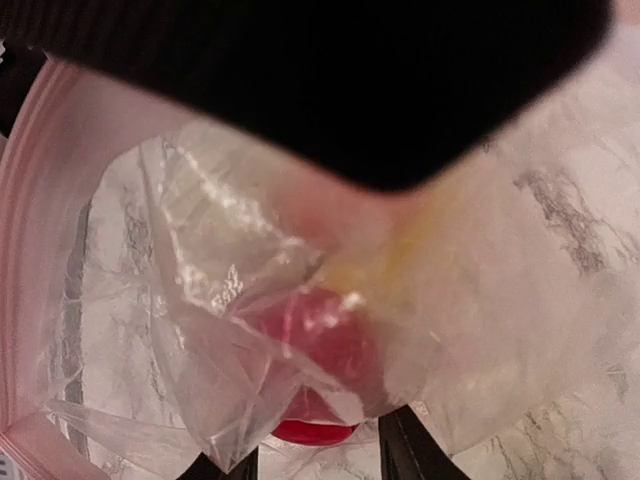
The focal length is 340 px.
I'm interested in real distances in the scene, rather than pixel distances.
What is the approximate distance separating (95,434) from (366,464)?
0.204m

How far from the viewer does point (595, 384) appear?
0.543 feet

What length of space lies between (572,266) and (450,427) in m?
0.161

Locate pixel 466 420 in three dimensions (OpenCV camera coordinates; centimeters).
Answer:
(9.7, 11.5, 18.1)

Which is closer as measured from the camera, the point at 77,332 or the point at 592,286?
the point at 592,286

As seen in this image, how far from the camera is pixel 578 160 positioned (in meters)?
0.247

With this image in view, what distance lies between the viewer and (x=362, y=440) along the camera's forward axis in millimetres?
176

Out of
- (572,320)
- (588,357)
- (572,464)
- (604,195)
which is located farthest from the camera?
(604,195)

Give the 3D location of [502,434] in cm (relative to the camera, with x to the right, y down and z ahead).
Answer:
(11.7, 12.0, 16.5)

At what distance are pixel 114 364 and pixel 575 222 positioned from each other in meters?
0.399

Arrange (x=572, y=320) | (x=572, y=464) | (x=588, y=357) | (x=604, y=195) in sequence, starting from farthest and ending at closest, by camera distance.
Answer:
(x=604, y=195) → (x=572, y=320) → (x=588, y=357) → (x=572, y=464)

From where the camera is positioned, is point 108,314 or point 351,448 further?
point 108,314

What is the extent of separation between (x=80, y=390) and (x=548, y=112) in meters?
0.484

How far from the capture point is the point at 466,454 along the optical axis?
163mm

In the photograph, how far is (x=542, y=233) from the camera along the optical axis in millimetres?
239

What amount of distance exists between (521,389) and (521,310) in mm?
58

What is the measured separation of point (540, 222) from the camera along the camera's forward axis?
0.797 ft

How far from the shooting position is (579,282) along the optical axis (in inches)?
8.49

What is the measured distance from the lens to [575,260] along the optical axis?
0.224 m

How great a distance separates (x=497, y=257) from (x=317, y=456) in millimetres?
188

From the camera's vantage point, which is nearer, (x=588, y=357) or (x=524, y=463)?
(x=524, y=463)

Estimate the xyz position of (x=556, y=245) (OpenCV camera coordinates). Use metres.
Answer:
(0.200, 0.006, 0.233)

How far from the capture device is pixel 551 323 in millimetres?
206
